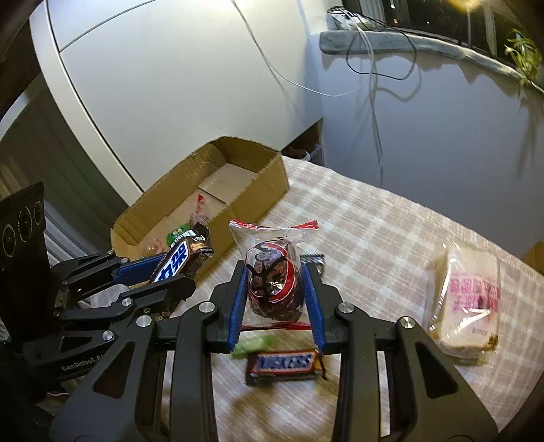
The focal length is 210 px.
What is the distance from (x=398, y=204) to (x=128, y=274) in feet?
1.00

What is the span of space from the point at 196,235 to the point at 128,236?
24.4 centimetres

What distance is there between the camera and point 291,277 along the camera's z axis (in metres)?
0.10

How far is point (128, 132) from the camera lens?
29.6 cm

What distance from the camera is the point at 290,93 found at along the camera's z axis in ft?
1.79

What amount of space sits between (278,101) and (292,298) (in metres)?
0.56

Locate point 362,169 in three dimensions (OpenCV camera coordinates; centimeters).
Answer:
(34.2, -17.6, 74.2)

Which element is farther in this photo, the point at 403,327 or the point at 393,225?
the point at 393,225

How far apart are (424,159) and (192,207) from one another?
648 millimetres

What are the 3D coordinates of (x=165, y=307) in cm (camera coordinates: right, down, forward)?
(-6.7, 5.7, 10.9)

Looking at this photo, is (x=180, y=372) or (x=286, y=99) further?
(x=286, y=99)

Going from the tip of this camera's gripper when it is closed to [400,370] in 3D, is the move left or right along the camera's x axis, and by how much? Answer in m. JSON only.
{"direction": "right", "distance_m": 0.042}

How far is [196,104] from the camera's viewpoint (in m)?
0.37

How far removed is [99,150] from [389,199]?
1.535 feet

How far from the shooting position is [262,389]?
14.8 cm

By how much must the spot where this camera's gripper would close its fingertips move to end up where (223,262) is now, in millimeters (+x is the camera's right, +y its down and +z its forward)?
(-63, 23, 127)

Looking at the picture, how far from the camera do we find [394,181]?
0.66 m

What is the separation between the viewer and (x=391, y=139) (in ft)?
1.83

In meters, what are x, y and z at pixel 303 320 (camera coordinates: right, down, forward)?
(0.018, 0.062, 0.113)

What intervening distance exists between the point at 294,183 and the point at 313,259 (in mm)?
135

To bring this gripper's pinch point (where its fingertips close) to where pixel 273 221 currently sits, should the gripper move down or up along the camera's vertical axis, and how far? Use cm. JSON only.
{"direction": "up", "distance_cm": 2.9}

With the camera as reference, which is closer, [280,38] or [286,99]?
[280,38]

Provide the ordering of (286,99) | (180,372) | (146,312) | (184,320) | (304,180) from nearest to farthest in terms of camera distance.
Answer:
(180,372), (184,320), (146,312), (304,180), (286,99)

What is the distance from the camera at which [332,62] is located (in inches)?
19.81

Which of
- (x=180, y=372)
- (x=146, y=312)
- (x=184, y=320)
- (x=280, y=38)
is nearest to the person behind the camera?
(x=180, y=372)

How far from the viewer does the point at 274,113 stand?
537mm

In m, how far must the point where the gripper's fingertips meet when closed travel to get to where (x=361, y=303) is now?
0.11
